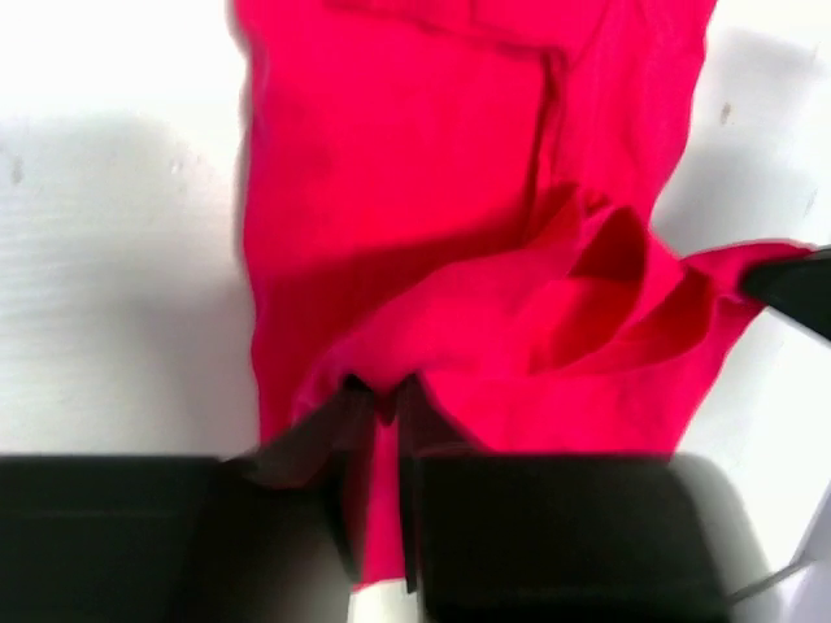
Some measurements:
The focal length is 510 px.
Which way should the end effector shift to line up with the red fabric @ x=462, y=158, left or right? -> right
Along the approach direction, how far is the red fabric past the fingertips? (Unit: metres) Number only. -> 0.091
